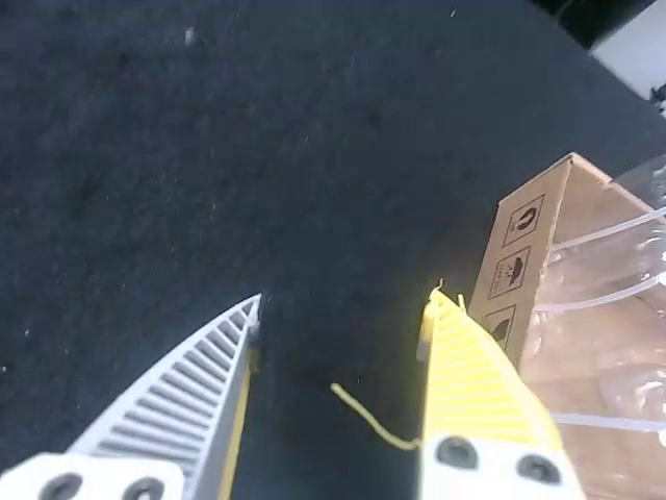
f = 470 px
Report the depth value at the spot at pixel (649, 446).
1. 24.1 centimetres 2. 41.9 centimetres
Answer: 1.
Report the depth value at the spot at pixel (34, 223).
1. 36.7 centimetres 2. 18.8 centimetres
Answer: 2.
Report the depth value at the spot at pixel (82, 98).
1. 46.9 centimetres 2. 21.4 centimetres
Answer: 2.
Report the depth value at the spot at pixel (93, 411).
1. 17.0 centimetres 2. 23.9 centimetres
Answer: 1.
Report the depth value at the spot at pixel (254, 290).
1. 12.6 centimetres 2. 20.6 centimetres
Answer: 2.
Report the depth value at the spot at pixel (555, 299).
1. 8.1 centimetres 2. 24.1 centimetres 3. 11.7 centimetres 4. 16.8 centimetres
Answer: 2.
